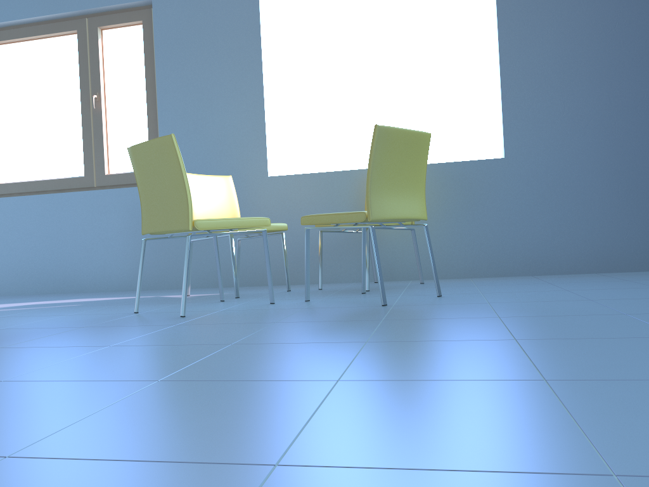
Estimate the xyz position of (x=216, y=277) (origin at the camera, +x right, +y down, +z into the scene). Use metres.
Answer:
(-0.72, 0.23, 3.74)

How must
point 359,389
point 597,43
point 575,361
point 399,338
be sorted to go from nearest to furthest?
1. point 359,389
2. point 575,361
3. point 399,338
4. point 597,43

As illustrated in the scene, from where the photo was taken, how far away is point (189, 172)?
3.77 metres

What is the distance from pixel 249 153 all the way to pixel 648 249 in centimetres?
247

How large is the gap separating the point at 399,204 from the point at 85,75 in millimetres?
2825

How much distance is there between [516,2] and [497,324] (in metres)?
2.51

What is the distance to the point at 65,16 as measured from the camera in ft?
13.2

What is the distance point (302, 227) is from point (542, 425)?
295cm

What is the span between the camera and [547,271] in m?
3.32

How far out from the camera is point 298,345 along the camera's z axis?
4.56ft

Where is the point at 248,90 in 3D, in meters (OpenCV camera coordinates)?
(-0.50, -1.00, 3.69)

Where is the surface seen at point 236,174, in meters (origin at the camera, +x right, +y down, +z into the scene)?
(-0.58, -0.46, 3.71)

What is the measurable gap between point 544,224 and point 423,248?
71 cm

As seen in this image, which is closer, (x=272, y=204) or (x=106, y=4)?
(x=272, y=204)

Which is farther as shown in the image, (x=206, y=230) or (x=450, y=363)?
(x=206, y=230)

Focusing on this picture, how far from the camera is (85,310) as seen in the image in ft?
8.62

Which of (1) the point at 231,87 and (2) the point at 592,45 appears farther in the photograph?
(1) the point at 231,87

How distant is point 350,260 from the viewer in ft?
11.7

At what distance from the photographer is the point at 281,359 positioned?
4.03 ft

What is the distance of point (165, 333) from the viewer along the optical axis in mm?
1734

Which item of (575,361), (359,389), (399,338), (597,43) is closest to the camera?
(359,389)

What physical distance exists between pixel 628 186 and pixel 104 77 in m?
3.51

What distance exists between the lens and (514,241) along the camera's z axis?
3.35m
